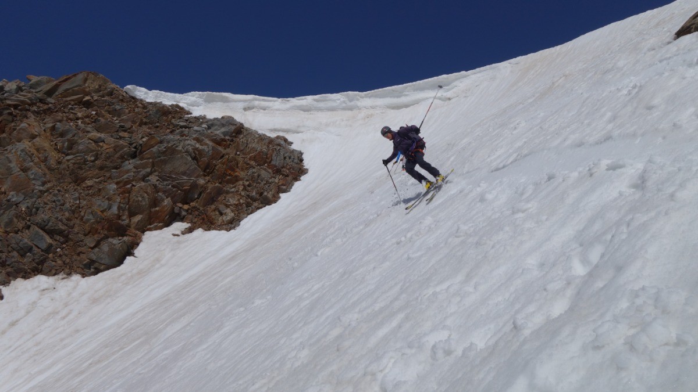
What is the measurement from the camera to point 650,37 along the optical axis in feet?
47.2

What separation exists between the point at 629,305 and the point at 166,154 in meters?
25.8

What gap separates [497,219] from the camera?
5844 millimetres

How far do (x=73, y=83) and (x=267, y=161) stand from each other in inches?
526

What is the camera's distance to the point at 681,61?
8641mm

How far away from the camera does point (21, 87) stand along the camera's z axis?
91.2 feet

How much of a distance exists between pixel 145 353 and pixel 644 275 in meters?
10.0

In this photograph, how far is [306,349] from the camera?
216 inches

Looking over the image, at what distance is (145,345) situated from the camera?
35.8 feet

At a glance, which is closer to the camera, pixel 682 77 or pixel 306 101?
pixel 682 77

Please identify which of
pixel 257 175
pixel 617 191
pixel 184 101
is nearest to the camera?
pixel 617 191

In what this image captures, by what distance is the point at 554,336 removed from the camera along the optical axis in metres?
3.12

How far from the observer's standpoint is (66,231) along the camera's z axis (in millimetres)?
22344

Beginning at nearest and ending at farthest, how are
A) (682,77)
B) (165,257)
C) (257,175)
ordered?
(682,77) < (165,257) < (257,175)

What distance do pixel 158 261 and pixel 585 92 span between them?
1892cm

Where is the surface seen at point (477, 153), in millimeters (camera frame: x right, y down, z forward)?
(3193, -1072, 11305)

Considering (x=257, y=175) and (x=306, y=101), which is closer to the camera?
(x=257, y=175)

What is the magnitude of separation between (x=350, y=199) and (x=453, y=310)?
1250 centimetres

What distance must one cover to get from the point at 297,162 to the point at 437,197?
65.6 ft

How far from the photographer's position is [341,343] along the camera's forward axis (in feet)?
16.5

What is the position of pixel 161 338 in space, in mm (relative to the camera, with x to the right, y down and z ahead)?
(-4473, 3412, 10828)

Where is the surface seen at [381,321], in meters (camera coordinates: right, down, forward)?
(0.36, 1.39, 5.01)
